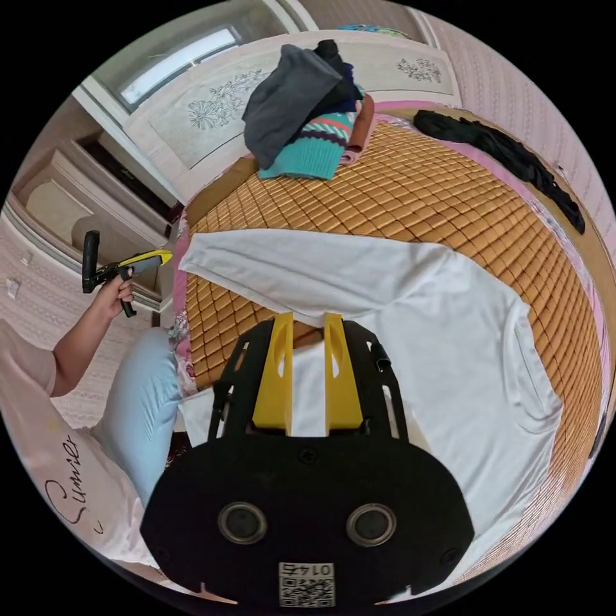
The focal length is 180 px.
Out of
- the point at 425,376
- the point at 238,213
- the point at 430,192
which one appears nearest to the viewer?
the point at 425,376

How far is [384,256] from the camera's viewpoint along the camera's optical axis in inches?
10.15

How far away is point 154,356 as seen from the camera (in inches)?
13.32

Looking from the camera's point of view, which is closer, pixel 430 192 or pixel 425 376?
pixel 425 376

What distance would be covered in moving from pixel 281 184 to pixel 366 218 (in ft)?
0.928

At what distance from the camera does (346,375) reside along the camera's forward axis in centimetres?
7.5

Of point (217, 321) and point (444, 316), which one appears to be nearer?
point (444, 316)

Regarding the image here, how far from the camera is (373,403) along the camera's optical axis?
0.207 feet

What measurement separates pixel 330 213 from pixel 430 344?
0.968 ft

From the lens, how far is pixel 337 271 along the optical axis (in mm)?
277

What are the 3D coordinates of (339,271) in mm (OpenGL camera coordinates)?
(46, 67, -276)

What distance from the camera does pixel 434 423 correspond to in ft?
0.579

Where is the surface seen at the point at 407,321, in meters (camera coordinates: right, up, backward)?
(0.134, -0.009, -0.225)

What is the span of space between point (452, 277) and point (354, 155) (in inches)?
16.17

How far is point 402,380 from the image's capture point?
0.208m

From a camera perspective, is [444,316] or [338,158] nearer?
[444,316]

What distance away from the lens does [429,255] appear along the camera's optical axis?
0.226 meters

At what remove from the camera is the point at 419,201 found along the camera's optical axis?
276 millimetres

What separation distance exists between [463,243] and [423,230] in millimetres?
77

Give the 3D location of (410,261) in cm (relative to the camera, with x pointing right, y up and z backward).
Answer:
(15.2, 7.9, -23.8)

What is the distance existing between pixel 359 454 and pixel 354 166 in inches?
21.30

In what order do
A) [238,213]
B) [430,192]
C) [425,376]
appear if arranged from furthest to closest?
[238,213] → [430,192] → [425,376]

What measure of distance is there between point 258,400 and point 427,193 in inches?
17.58
